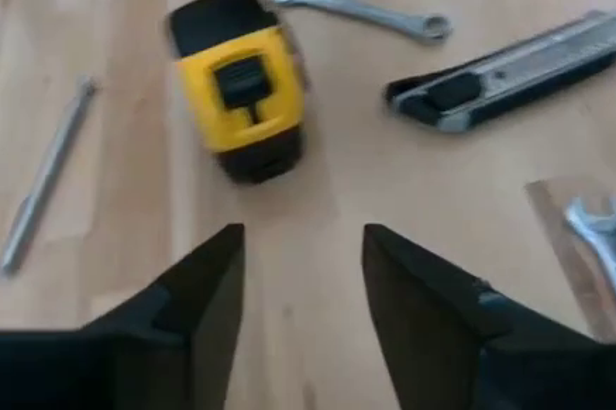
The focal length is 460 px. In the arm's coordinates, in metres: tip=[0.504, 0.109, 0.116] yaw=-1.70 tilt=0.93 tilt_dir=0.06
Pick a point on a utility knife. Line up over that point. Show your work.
Utility knife: at (533, 64)
Going straight down, the gripper lands at: (345, 330)
Offset right in the image ≈ 0.107 m
Offset up in the image ≈ 0.122 m
Image right, in the arm's axes = (cos(yaw), sin(yaw)) = (cos(-1.70), sin(-1.70)) = (-0.129, -0.992)
Image up, in the arm's axes = (-sin(yaw), cos(yaw)) = (0.992, -0.129)
Move = offset right × image right + offset up × image up = 0.107 × (-0.129, -0.992) + 0.122 × (0.992, -0.129) = (0.107, -0.122) m
Goal = tip + move = (0.504, 0.109) + (0.107, -0.122) = (0.611, -0.013) m
Distance to move = √(0.107² + (-0.122)²) = 0.162 m
Lined up before moving (within 0.02 m)? 0.162 ≥ 0.02, so no
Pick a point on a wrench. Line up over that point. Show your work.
Wrench: at (358, 6)
Going straight down, the gripper lands at: (345, 330)
Offset right in the image ≈ 0.026 m
Offset up in the image ≈ 0.192 m
Image right, in the arm's axes = (cos(yaw), sin(yaw)) = (cos(-1.70), sin(-1.70)) = (-0.129, -0.992)
Image up, in the arm's axes = (-sin(yaw), cos(yaw)) = (0.992, -0.129)
Move = offset right × image right + offset up × image up = 0.026 × (-0.129, -0.992) + 0.192 × (0.992, -0.129) = (0.187, -0.051) m
Goal = tip + move = (0.504, 0.109) + (0.187, -0.051) = (0.691, 0.058) m
Distance to move = √(0.187² + (-0.051)²) = 0.194 m
Lined up before moving (within 0.02 m)? 0.194 ≥ 0.02, so no
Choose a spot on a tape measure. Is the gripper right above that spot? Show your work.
Tape measure: at (236, 85)
Going straight down, the gripper lands at: (345, 330)
Offset right in the image ≈ -0.032 m
Offset up in the image ≈ 0.086 m
Image right, in the arm's axes = (cos(yaw), sin(yaw)) = (cos(-1.70), sin(-1.70)) = (-0.129, -0.992)
Image up, in the arm's axes = (-sin(yaw), cos(yaw)) = (0.992, -0.129)
Move = offset right × image right + offset up × image up = -0.032 × (-0.129, -0.992) + 0.086 × (0.992, -0.129) = (0.089, 0.021) m
Goal = tip + move = (0.504, 0.109) + (0.089, 0.021) = (0.593, 0.130) m
Distance to move = √(0.089² + 0.021²) = 0.091 m
Lined up (within 0.02 m)? 0.091 ≥ 0.02, so no
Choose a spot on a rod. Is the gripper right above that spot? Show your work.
Rod: at (48, 174)
Going straight down, the gripper lands at: (345, 330)
Offset right in the image ≈ -0.165 m
Offset up in the image ≈ 0.091 m
Image right, in the arm's axes = (cos(yaw), sin(yaw)) = (cos(-1.70), sin(-1.70)) = (-0.129, -0.992)
Image up, in the arm's axes = (-sin(yaw), cos(yaw)) = (0.992, -0.129)
Move = offset right × image right + offset up × image up = -0.165 × (-0.129, -0.992) + 0.091 × (0.992, -0.129) = (0.112, 0.152) m
Goal = tip + move = (0.504, 0.109) + (0.112, 0.152) = (0.616, 0.261) m
Distance to move = √(0.112² + 0.152²) = 0.189 m
Lined up (within 0.02 m)? 0.189 ≥ 0.02, so no
